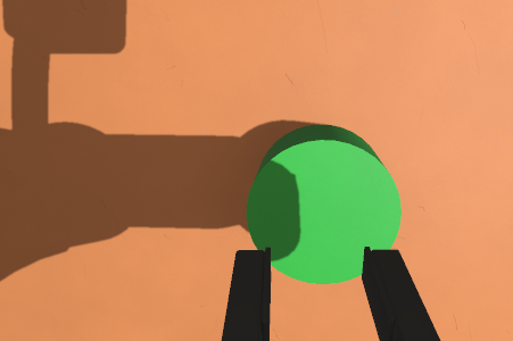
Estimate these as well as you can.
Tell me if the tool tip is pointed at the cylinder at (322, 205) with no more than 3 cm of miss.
yes
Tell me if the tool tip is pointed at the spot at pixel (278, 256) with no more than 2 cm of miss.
no
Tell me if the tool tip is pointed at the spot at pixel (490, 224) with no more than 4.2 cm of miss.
no
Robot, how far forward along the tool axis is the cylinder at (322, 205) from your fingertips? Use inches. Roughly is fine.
2 in
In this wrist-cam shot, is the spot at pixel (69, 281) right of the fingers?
no
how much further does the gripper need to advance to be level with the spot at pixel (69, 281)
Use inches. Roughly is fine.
4 in
